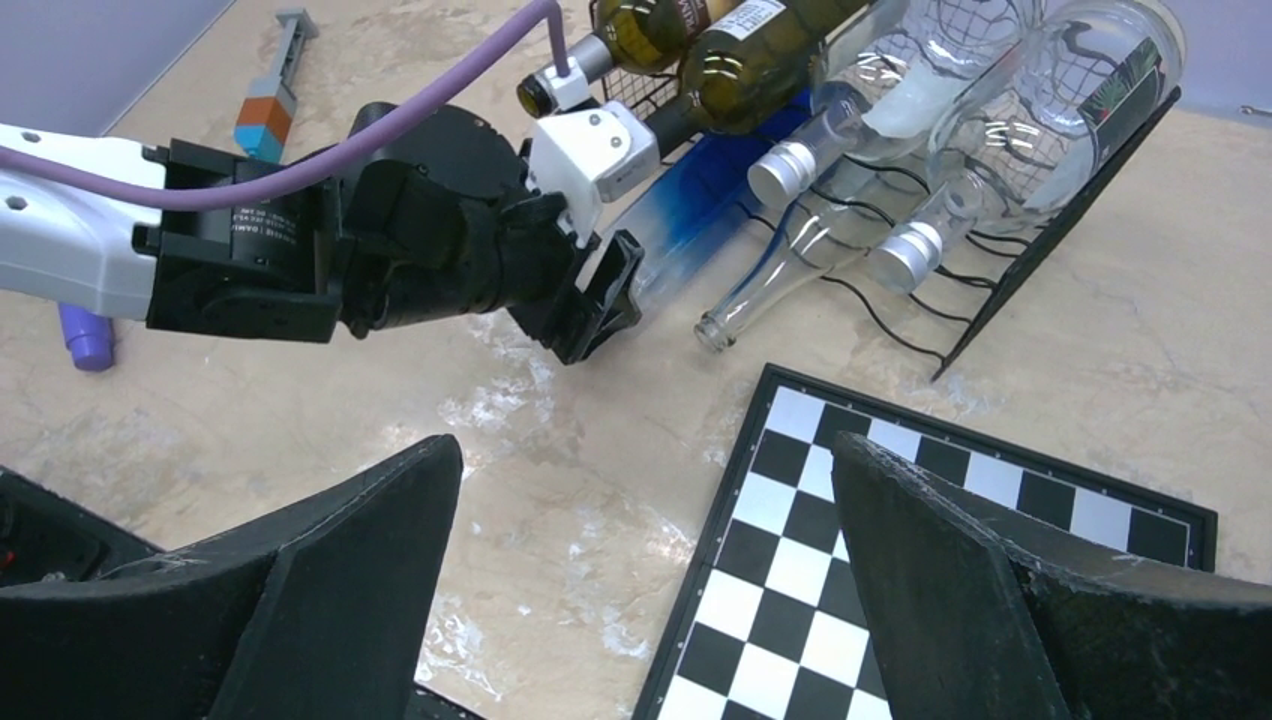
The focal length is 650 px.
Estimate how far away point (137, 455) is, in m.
0.530
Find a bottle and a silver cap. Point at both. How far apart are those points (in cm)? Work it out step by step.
Bottle: pixel (1049, 113), depth: about 37.1 cm
Silver cap: pixel (783, 171), depth: about 39.4 cm
Gap across the image: about 15.1 cm
Depth gap = 39.4 - 37.1 = 2.3 cm
Distance = sqrt(gap across the image^2 + depth gap^2) = sqrt(15.1^2 + 2.3^2) = 15.3 cm
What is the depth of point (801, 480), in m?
0.461
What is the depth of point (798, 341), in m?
0.529
